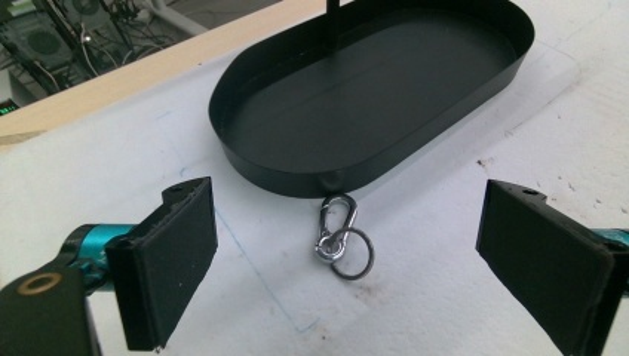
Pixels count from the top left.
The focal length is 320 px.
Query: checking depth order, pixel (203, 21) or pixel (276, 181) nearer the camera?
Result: pixel (276, 181)
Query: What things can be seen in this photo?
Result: A black tray, a metal clip with a ring, black gripper jaws with teal parts, a white work surface with a wooden edge, and some equipment with cables in the background.
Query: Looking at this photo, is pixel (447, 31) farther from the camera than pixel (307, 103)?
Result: yes
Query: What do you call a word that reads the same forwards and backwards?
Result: It is called a palindrome, such as the word 'level'.
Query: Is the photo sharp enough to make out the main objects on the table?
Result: Yes, the main objects are reasonably clear, though the image is slightly soft.
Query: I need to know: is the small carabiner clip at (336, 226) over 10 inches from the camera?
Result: no
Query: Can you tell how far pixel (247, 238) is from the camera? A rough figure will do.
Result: 8 inches
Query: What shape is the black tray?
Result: A long oval with rounded ends
